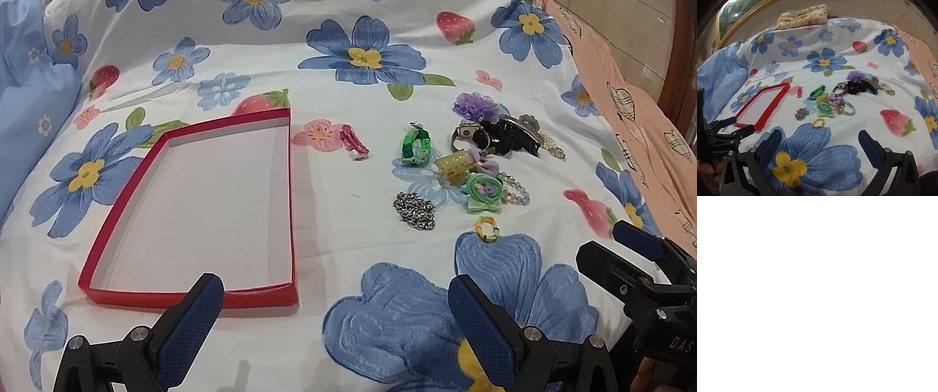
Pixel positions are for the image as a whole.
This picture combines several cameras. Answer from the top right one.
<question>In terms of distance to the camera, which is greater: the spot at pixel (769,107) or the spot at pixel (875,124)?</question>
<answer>spot at pixel (769,107)</answer>
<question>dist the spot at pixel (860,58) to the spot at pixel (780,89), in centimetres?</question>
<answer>53.8</answer>
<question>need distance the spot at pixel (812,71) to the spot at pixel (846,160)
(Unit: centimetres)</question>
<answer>47.6</answer>
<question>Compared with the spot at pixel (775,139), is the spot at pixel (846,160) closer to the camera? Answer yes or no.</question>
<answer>No</answer>
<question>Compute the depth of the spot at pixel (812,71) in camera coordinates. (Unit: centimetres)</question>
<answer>51.1</answer>
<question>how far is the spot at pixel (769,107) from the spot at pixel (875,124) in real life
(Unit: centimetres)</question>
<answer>33.4</answer>
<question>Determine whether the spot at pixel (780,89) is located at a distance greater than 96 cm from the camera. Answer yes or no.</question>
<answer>No</answer>
